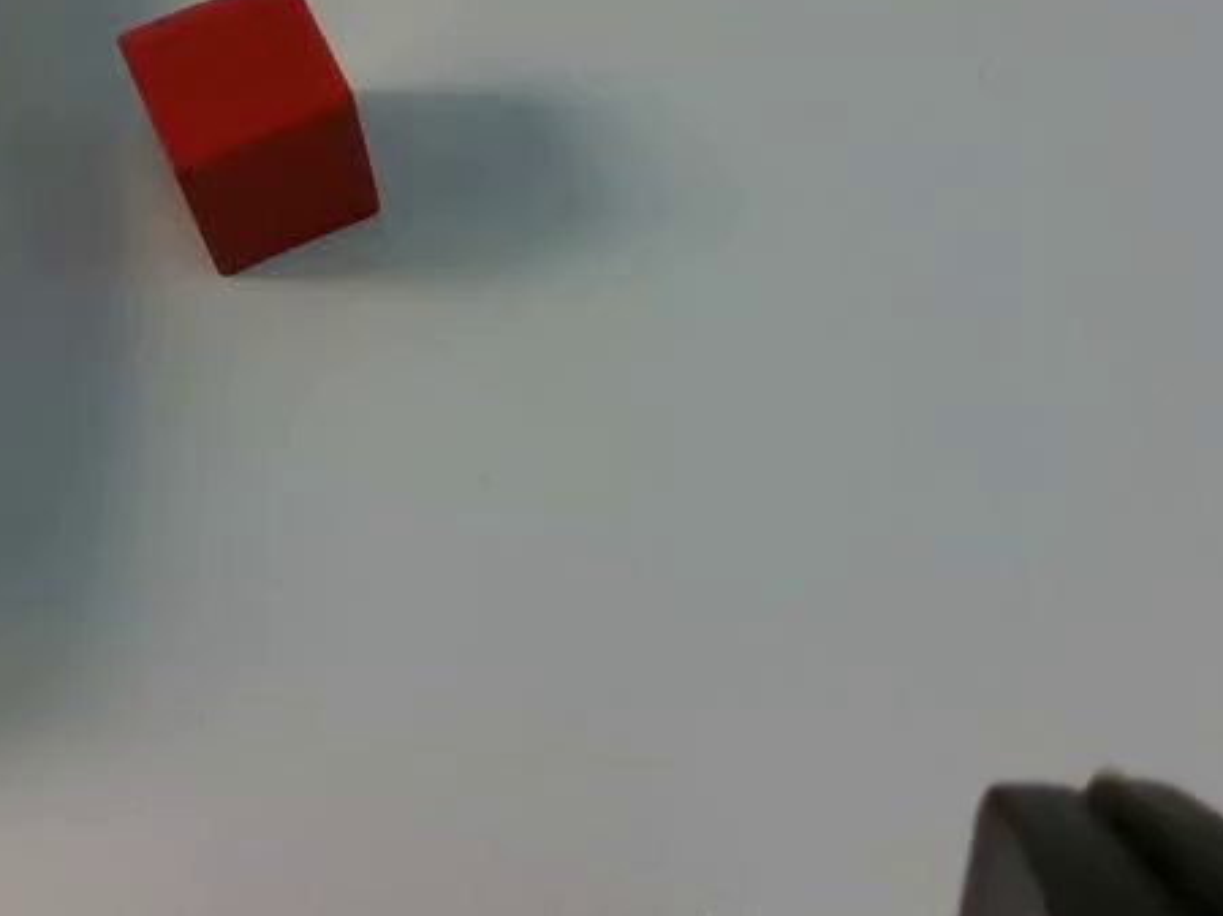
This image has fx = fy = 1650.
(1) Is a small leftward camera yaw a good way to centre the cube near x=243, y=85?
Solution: yes
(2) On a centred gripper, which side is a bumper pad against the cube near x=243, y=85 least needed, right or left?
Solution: right
